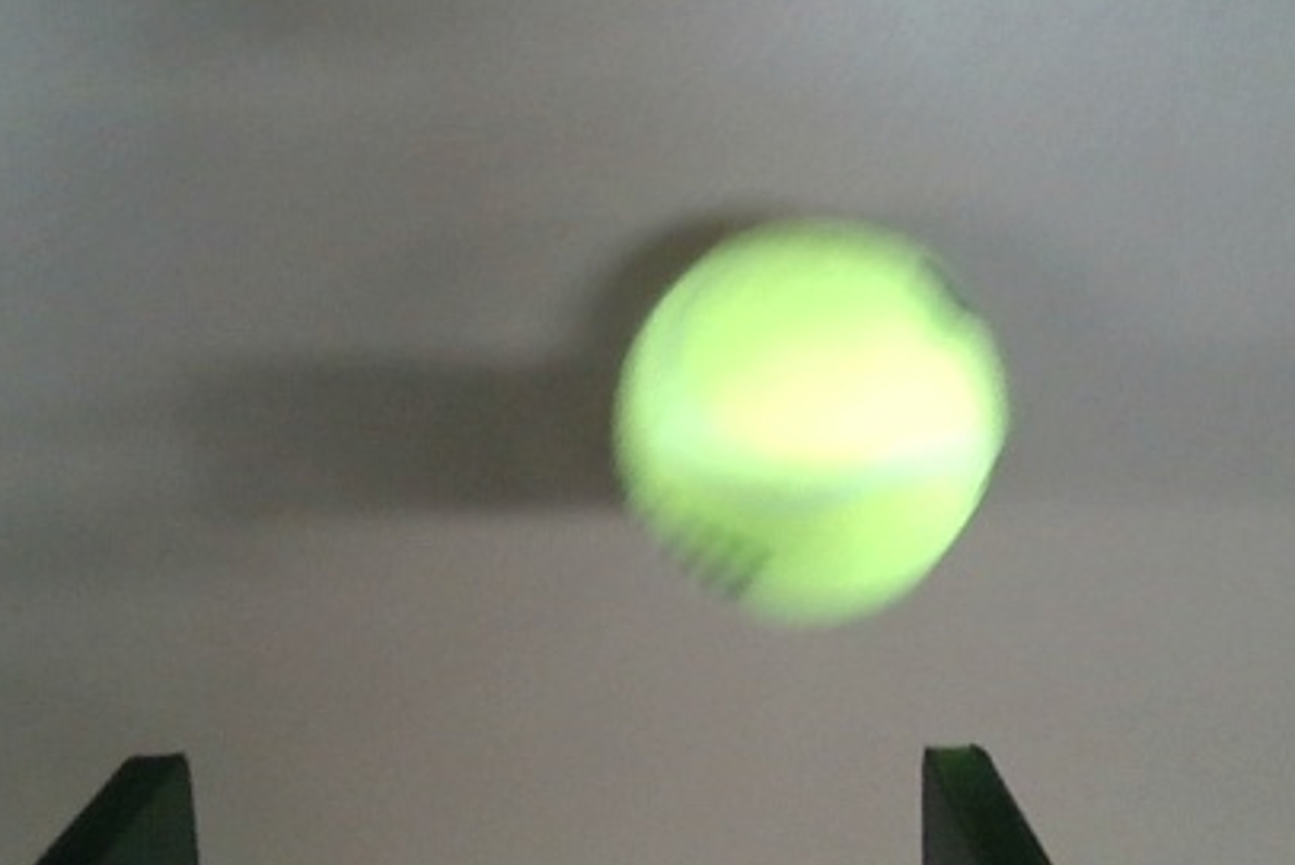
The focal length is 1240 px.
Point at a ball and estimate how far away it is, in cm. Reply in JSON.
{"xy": [811, 413], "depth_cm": 19.7}
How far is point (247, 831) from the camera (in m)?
0.28
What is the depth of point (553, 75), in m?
0.23
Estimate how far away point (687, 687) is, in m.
0.27
